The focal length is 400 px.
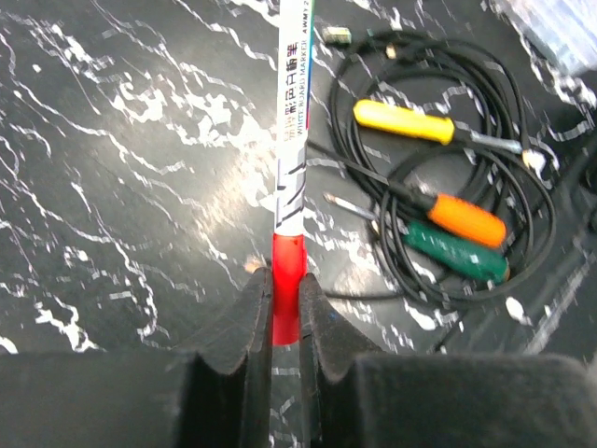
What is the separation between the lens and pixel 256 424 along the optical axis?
6.1 cm

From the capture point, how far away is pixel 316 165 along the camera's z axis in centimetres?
34.9

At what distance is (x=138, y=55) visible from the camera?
34.0 cm

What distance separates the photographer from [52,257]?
0.32 metres

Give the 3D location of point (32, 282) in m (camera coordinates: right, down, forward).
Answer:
(-0.217, 0.047, 0.321)

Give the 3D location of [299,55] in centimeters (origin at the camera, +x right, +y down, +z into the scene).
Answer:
(0.0, -5.2, 12.4)

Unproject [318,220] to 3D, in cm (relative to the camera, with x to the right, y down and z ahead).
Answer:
(1.7, -0.3, 34.6)

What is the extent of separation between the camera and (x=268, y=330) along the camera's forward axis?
0.10m

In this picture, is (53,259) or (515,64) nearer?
(53,259)

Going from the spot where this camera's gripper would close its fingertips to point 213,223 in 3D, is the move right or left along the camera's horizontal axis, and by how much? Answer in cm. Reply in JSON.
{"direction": "left", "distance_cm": 6.7}

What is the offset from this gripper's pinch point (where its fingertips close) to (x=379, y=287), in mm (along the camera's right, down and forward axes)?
(74, 36, 198)

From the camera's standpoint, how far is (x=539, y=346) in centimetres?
35.8

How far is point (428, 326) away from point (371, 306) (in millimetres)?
53

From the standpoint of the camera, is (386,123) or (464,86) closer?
(386,123)

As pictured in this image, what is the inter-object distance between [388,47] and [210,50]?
15.5 cm

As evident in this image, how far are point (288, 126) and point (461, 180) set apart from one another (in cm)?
27.4

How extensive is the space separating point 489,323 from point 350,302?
127 millimetres

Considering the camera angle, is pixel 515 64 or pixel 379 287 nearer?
pixel 379 287

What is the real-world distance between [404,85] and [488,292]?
19.3 centimetres

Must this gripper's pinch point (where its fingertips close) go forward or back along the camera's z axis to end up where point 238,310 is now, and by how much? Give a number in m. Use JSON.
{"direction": "back", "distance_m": 0.047}

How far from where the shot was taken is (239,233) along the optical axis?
0.34 m

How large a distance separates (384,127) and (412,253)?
11.0 cm

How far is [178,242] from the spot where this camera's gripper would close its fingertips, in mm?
208

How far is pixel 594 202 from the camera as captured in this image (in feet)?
1.22

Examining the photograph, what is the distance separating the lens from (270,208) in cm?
34.3
